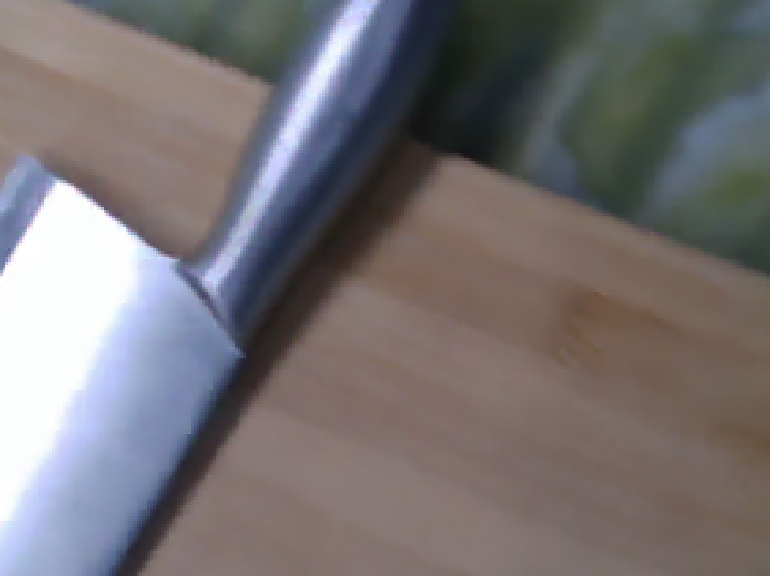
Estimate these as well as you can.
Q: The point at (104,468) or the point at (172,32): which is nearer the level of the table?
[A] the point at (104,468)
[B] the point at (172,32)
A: [B]
